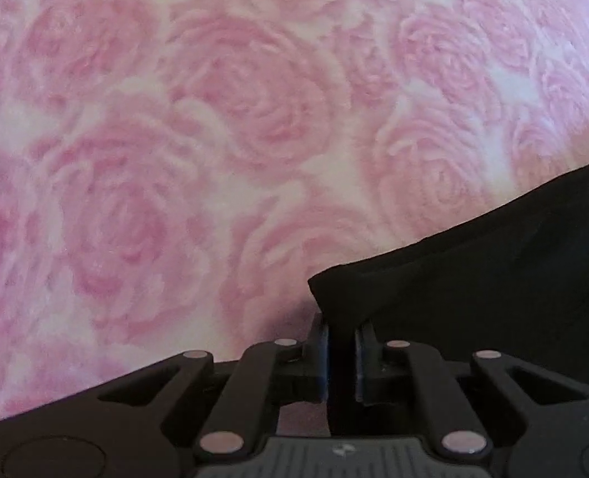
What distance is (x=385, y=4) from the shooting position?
12.67 inches

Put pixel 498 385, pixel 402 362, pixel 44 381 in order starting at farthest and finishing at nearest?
pixel 44 381 → pixel 402 362 → pixel 498 385

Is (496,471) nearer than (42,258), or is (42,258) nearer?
(496,471)

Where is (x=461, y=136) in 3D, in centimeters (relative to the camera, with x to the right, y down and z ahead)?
(13.2, -8.3, 30.9)

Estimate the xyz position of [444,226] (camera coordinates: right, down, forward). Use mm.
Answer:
(105, -9, 282)

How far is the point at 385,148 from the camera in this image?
0.282 metres

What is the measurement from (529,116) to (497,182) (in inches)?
4.10

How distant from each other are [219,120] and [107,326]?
0.139 meters

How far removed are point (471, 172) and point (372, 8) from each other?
165mm

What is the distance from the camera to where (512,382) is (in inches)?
2.87

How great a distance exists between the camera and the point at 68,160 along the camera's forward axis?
21.8 centimetres

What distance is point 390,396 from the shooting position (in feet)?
0.328

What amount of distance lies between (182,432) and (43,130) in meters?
0.221

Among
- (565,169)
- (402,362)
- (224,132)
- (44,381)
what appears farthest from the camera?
(565,169)

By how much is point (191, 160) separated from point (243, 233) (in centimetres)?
5.4

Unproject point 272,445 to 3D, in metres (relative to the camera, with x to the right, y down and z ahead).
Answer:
(-0.005, 0.034, 0.063)

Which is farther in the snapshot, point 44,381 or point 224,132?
point 224,132

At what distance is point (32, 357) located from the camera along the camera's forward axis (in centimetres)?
18.8

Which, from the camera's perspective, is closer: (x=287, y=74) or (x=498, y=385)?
(x=498, y=385)

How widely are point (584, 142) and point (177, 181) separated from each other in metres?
0.417

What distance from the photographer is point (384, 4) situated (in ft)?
1.056

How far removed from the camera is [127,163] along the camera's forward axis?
0.229 metres

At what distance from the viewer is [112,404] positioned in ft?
0.228
